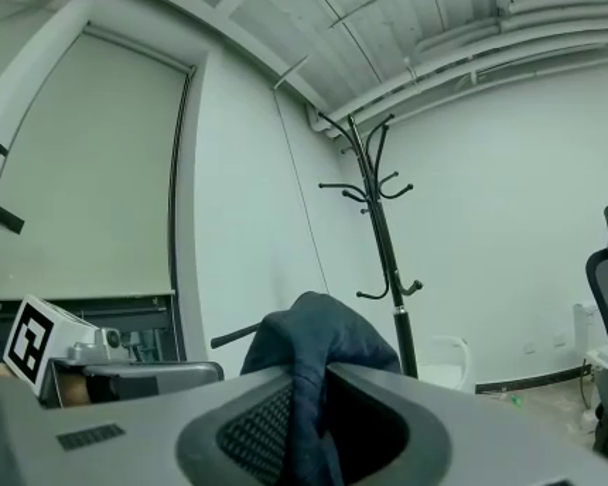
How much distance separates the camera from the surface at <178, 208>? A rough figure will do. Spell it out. Thirty-five inches
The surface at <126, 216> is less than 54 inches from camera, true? Yes
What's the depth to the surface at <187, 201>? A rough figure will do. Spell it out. Thirty-three inches
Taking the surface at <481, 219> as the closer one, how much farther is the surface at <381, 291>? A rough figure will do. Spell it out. Sixteen inches
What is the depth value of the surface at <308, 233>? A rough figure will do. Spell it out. Fifty-four inches
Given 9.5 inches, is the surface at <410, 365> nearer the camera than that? No
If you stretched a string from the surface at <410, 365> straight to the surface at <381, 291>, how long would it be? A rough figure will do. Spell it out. Forty-eight inches
